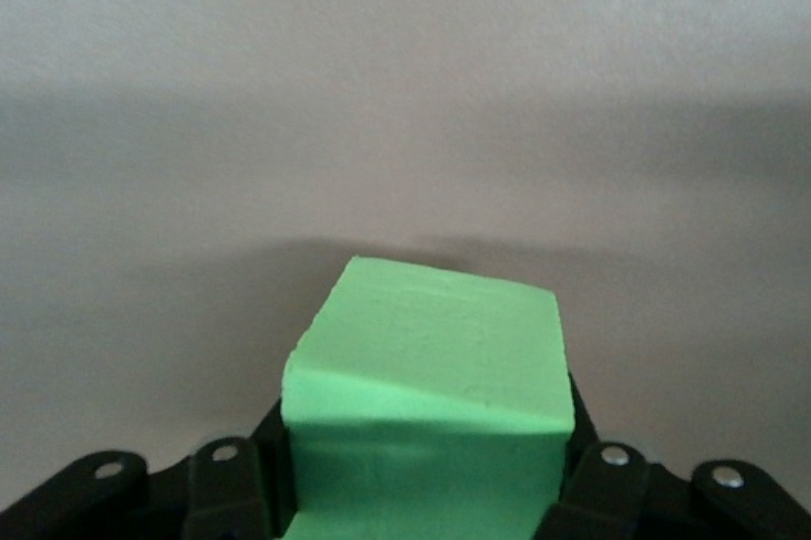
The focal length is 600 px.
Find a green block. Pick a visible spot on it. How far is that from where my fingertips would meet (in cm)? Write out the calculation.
Where the fingertips would meet: pixel (435, 415), depth ≈ 16.4 cm
Green block: pixel (429, 406), depth ≈ 11.3 cm
Ahead = object depth − fingertip depth = 11.3 − 16.4 = -5.1 cm
Right of the fingertips ≈ 0.2 cm
Down from the fingertips ≈ -2.1 cm
Straight-line distance = √(ahead² + right² + down²) = √((-5.1)² + 0.2² + (-2.1)²) = 5.5 cm
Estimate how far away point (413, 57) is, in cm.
20.5
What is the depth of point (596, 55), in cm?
21.2
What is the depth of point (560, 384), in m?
0.126
